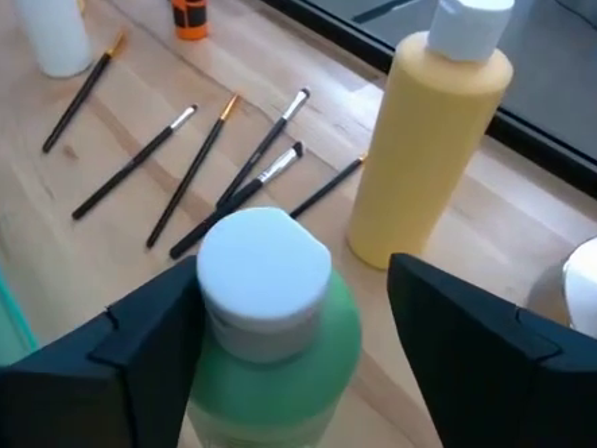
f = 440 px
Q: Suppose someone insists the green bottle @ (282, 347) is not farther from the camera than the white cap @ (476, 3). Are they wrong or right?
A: Right
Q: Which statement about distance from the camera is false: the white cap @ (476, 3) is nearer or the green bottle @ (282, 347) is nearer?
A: The white cap is nearer
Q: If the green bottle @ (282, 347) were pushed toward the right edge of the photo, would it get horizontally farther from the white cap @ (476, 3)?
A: No
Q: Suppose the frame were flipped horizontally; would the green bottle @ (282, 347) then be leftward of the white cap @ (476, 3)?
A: No
